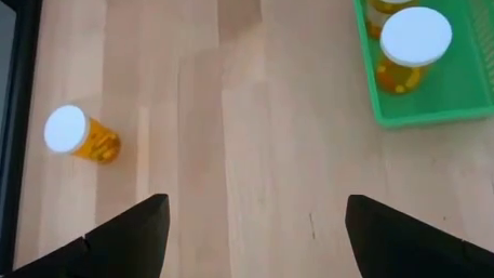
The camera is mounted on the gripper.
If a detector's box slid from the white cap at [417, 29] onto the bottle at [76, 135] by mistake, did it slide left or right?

Left

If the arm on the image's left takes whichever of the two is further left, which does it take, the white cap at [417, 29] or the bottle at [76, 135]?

The bottle

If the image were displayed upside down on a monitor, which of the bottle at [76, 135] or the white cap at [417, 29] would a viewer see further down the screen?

The white cap

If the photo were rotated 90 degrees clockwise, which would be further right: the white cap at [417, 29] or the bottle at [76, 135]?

The white cap

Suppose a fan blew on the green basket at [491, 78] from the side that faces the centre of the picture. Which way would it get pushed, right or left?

Right

